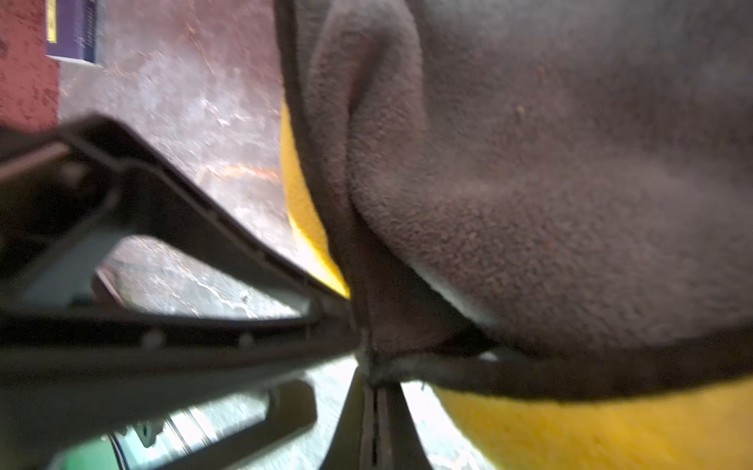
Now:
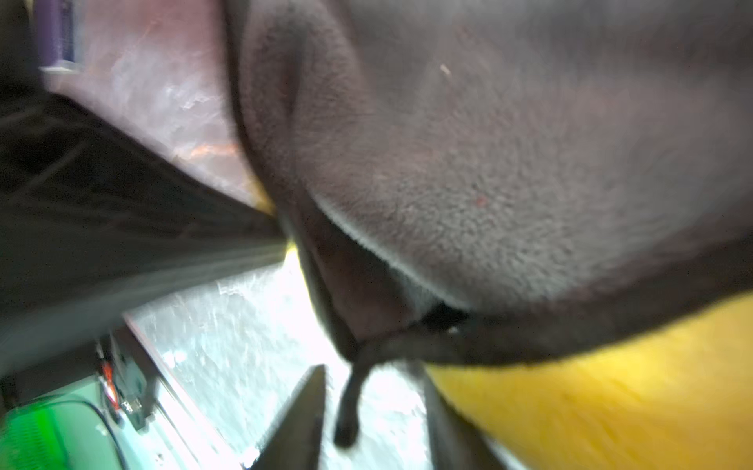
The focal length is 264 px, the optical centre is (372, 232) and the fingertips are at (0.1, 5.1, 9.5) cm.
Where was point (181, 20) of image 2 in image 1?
[224, 32]
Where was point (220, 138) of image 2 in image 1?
[261, 159]
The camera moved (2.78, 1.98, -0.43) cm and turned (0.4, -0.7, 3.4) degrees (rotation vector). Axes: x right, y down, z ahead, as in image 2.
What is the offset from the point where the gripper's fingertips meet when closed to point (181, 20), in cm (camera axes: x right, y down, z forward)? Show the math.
In image 1: (224, 32)
Lens distortion: small
With the camera's turn undone = (224, 32) rotated by (-0.4, 0.7, -3.4) degrees = (218, 45)
Disparity in x = 218 - 181 = 37 px
Pixels from centre = 218 - 372 = -154 px
Depth = (focal length * move right - pixels from centre * move ahead) / disparity = (264 * 2.78 - (-154) * (-0.43)) / 37 = (733.92 - 66.22) / 37 = 667.7 / 37 = 18.0 cm
Right of the camera ≈ -13.0 cm
Down from the camera ≈ -13.5 cm
Offset = (right, down, depth) - fingertips = (-13.0, -13.5, 18.0) - (0.1, 5.1, 9.5) = (-13.1, -18.6, 8.5) cm
Would the fingertips close on that exact spot? no
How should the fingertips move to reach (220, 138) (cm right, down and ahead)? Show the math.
In image 1: (261, 159)
Lens distortion: small
With the camera's turn undone = (261, 159) rotated by (-0.4, 0.7, -3.4) degrees = (261, 168)
Disparity in x = 261 - 220 = 41 px
Pixels from centre = 261 - 372 = -111 px
Depth = (focal length * move right - pixels from centre * move ahead) / disparity = (264 * 2.78 - (-111) * (-0.43)) / 41 = (733.92 - 47.73) / 41 = 686.19 / 41 = 16.7 cm
Right of the camera ≈ -9.6 cm
Down from the camera ≈ -5.6 cm
Offset = (right, down, depth) - fingertips = (-9.6, -5.6, 16.7) - (0.1, 5.1, 9.5) = (-9.7, -10.7, 7.2) cm
Would the fingertips close on that exact spot? no
